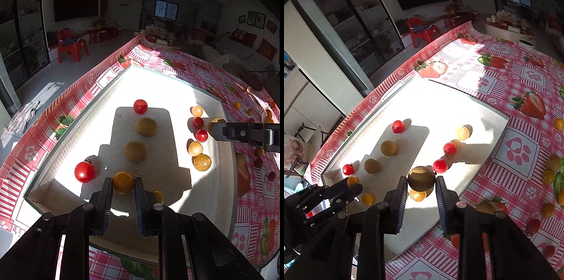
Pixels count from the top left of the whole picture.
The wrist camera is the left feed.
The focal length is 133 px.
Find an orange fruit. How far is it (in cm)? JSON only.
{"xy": [123, 182], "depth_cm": 11.4}
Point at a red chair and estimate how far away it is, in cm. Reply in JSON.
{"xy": [72, 46], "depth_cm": 134.9}
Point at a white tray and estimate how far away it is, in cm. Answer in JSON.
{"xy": [165, 86], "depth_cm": 23.8}
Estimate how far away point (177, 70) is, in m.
0.33
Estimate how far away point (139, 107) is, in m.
0.18
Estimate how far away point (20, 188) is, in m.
0.11
